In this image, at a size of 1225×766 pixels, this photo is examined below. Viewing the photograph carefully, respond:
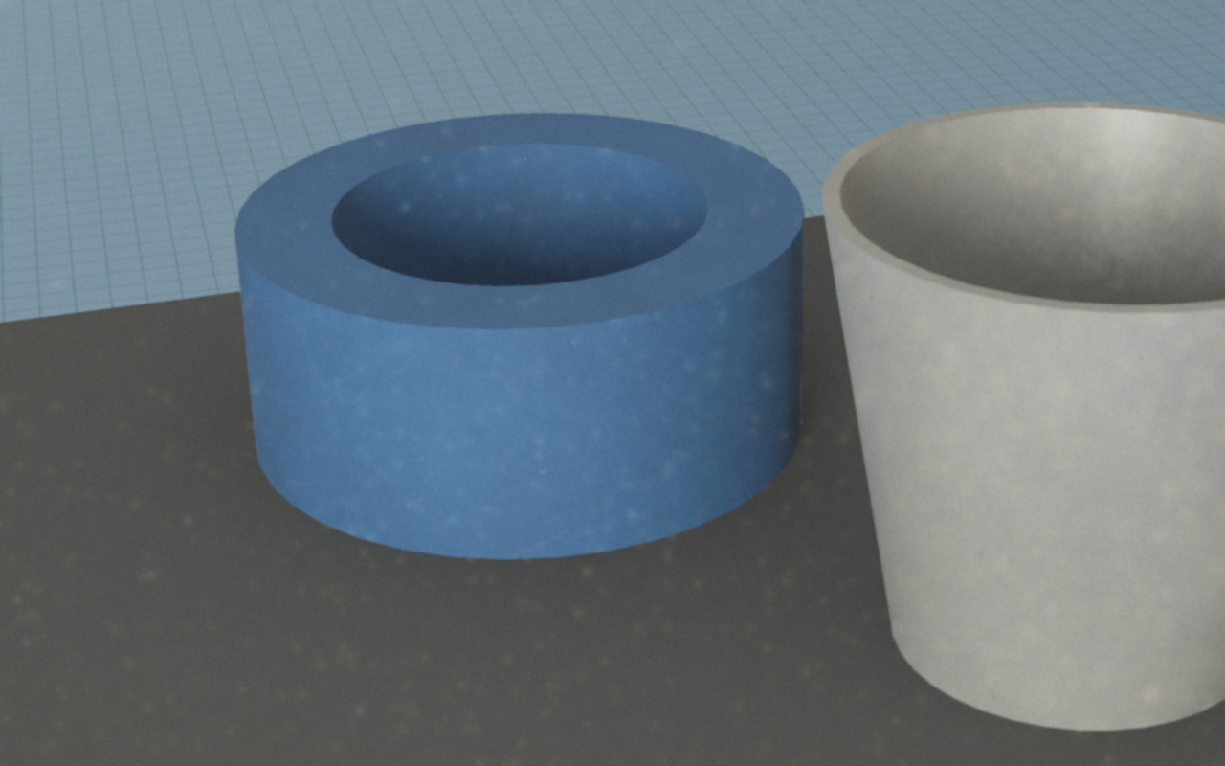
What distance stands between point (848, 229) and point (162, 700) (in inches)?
5.67

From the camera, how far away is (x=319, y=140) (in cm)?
253.2

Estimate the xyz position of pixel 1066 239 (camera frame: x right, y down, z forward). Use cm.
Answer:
(8.3, -2.6, 44.7)

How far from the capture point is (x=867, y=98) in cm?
260.8

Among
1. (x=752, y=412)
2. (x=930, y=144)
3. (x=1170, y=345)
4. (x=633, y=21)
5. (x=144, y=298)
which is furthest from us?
(x=633, y=21)

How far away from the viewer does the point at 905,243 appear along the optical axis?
1.426 feet

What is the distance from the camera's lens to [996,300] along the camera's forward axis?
0.37 m

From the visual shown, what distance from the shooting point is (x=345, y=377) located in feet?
1.50

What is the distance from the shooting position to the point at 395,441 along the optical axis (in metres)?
0.46

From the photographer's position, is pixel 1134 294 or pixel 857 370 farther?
pixel 1134 294

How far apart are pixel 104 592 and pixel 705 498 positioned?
0.12 metres

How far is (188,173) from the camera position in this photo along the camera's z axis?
96.62 inches

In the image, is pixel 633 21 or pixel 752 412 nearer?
pixel 752 412

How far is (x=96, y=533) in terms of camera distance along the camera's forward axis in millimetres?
477

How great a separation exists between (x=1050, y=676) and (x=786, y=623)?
0.06 m

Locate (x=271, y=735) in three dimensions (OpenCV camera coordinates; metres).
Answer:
(-0.058, 0.060, 0.414)

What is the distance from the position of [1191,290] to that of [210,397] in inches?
8.33

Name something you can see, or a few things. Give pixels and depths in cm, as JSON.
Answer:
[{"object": "cup", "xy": [1044, 406], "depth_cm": 37.4}]
